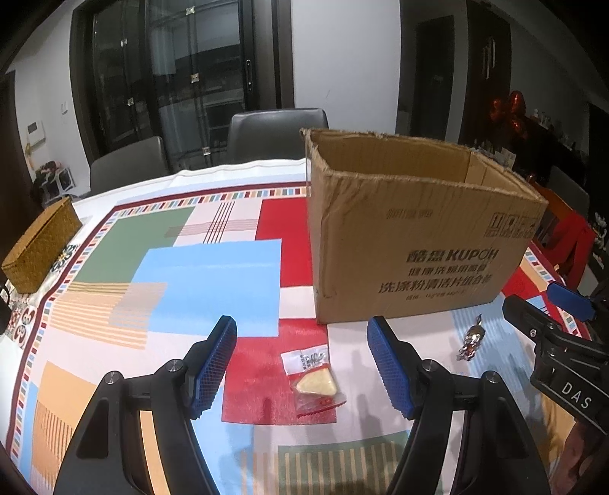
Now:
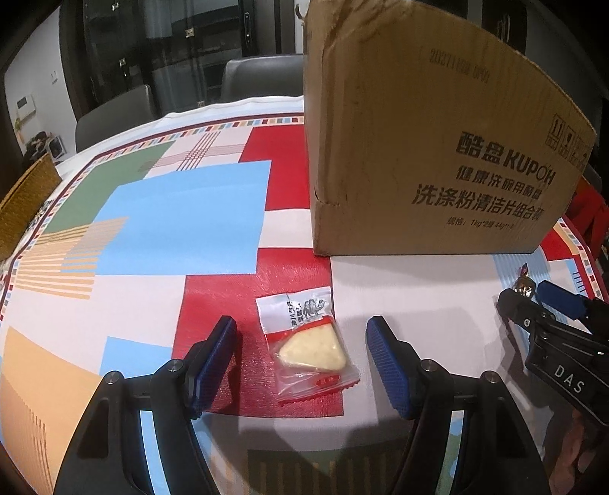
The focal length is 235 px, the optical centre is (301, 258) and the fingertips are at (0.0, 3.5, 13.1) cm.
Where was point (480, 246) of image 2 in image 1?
[438, 307]
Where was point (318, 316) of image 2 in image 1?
[319, 364]
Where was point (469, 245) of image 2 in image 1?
[428, 308]
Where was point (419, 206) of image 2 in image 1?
[383, 294]
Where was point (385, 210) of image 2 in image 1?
[361, 298]
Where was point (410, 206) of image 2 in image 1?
[378, 294]
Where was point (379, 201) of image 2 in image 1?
[356, 294]
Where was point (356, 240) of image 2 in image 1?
[344, 314]
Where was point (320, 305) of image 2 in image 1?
[321, 356]
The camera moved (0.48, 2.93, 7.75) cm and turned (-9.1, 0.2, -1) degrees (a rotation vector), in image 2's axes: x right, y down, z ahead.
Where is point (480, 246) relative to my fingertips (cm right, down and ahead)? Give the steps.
Same point in image 1: (438, 307)
Lens distortion: too large to triangulate
Depth ≈ 14.3 cm
Right of the camera ≈ 13.9 cm
Down from the camera ≈ -1.0 cm
From the fingertips = (right, down, depth) - fingertips = (13.9, -1.0, 14.3) - (0.0, 3.5, 13.1) = (13.9, -4.5, 1.2) cm
Would the fingertips close on that exact spot? no
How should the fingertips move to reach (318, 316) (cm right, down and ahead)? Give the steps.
Same point in image 1: (319, 364)
Lens distortion: small
Without the rotation = (319, 364) rotated by (9.1, -0.2, 1) degrees = (316, 322)
Parallax in y = 322 - 316 = 6 px, too small to triangulate
Depth ≈ 12.3 cm
Right of the camera = (x - centre x) × depth / focal length = (318 - 301) × 12.3 / 235 = 0.9 cm
Down from the camera = (y - centre y) × depth / focal length = (316 - 258) × 12.3 / 235 = 3.0 cm
From the fingertips = (right, down, depth) - fingertips = (0.9, 3.0, 12.3) - (0.0, 3.5, 13.1) = (0.9, -0.5, -0.8) cm
Would the fingertips close on that exact spot? yes
